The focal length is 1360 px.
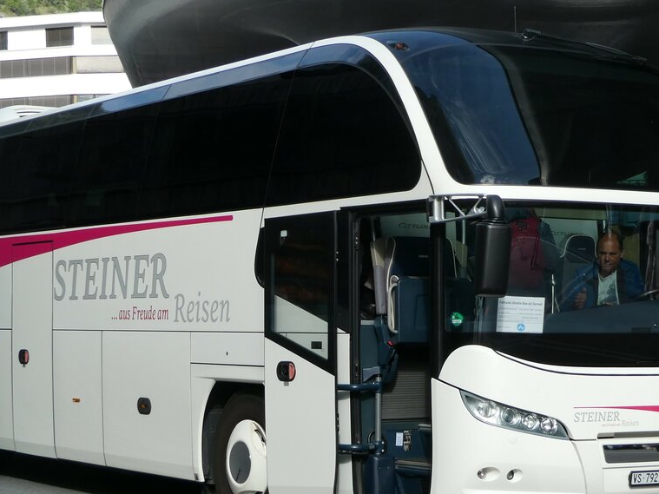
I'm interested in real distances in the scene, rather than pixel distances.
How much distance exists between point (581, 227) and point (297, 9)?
391 inches

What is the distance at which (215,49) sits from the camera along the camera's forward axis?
2092cm

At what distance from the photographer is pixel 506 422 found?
335 inches

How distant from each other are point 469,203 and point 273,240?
211 cm

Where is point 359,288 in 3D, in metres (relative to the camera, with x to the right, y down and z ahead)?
(0.20, 0.29, 9.34)

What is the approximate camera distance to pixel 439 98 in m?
8.99

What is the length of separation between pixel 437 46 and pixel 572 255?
1.76 meters

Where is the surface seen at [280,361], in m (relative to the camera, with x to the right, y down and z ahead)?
(-0.36, 0.84, 9.95)

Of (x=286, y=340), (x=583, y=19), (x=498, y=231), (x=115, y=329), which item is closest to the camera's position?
(x=498, y=231)

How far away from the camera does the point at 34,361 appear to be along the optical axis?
44.3 ft

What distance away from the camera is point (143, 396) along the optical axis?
461 inches

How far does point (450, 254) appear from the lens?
870cm

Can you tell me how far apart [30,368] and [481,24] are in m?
9.27

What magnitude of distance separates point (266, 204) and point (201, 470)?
228 centimetres

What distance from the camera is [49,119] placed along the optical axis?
13.8 m

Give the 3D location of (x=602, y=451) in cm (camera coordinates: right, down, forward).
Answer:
(175, 130, 869)

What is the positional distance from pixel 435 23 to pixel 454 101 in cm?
1138

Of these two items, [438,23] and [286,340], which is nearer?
[286,340]

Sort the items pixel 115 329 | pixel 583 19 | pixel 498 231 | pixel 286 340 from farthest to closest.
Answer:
1. pixel 583 19
2. pixel 115 329
3. pixel 286 340
4. pixel 498 231

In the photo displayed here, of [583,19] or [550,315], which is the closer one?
[550,315]

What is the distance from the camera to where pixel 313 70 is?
1005cm

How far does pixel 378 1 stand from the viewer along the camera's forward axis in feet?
57.8

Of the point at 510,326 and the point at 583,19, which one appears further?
the point at 583,19
